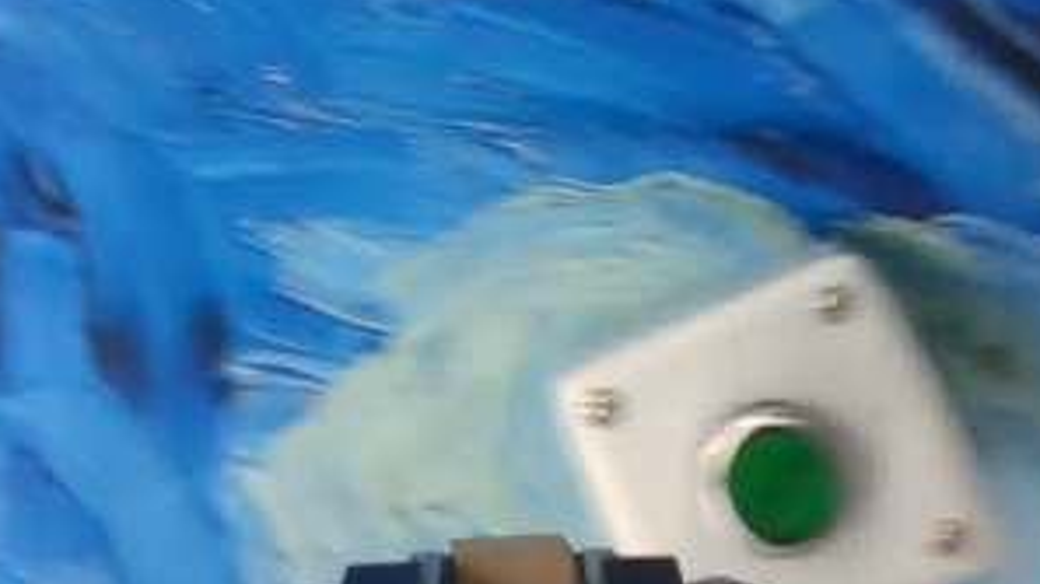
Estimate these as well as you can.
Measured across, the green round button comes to 2 centimeters.
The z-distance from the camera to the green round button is 30 centimeters.
